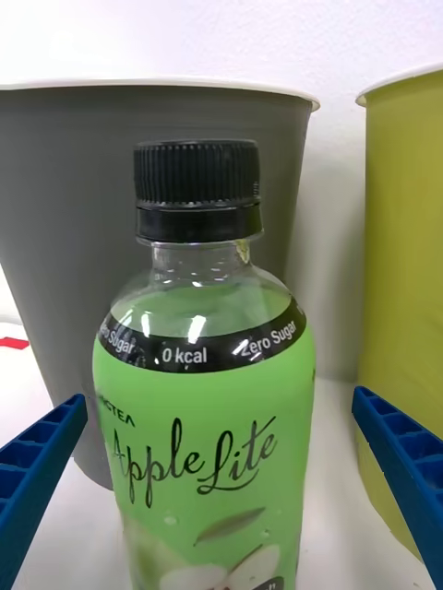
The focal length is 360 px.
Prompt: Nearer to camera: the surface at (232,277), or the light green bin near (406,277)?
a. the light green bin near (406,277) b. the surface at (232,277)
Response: b. the surface at (232,277)

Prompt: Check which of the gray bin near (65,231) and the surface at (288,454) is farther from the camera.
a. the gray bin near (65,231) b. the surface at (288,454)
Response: a. the gray bin near (65,231)

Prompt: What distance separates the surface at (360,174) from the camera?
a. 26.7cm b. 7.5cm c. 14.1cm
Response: a. 26.7cm

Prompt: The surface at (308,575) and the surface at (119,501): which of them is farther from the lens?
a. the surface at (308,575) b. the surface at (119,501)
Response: a. the surface at (308,575)

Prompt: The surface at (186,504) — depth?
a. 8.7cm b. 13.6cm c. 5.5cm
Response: a. 8.7cm

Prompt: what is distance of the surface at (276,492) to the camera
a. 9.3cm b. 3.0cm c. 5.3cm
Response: a. 9.3cm

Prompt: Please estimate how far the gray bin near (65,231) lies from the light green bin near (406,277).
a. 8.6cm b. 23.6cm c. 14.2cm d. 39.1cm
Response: c. 14.2cm

